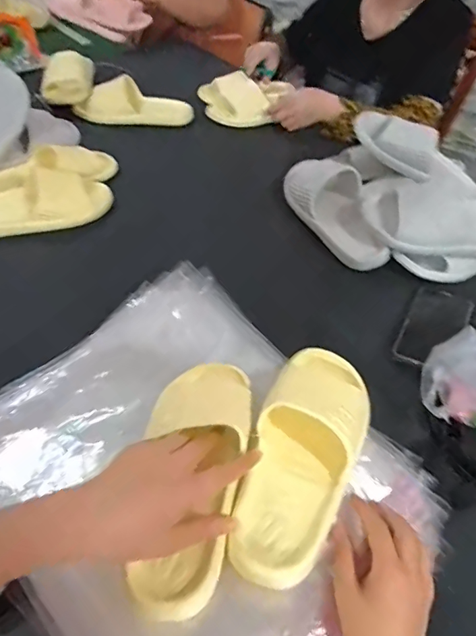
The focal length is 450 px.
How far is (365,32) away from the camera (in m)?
1.135

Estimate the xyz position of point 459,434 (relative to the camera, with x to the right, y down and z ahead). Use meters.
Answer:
(0.250, 0.131, 0.512)

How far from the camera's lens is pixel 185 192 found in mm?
1115

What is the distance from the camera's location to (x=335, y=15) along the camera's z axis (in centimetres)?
116.8

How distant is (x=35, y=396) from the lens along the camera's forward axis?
48.4 cm

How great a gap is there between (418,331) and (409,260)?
137mm

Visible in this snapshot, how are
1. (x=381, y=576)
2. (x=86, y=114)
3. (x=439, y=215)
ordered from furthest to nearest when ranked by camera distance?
(x=86, y=114), (x=439, y=215), (x=381, y=576)

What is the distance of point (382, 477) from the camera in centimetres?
46.9

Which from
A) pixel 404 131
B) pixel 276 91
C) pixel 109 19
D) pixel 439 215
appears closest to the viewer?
pixel 439 215

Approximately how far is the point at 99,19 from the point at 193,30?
47.6cm

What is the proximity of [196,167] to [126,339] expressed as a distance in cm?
67.1

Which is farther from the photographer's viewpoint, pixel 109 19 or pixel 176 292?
pixel 109 19

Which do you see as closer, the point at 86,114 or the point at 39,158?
the point at 39,158

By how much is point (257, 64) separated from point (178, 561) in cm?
110.8

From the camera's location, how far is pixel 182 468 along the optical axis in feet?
1.258

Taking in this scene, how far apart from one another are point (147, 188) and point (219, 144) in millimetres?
201

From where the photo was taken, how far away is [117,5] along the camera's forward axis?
135.1 centimetres

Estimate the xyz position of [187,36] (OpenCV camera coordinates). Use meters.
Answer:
(-0.186, -1.041, 1.678)

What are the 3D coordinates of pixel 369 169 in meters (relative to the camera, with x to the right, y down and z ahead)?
(0.250, -0.283, 0.862)

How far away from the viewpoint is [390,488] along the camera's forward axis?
0.463 m

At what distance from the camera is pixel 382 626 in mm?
345

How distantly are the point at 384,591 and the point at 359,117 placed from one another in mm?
734
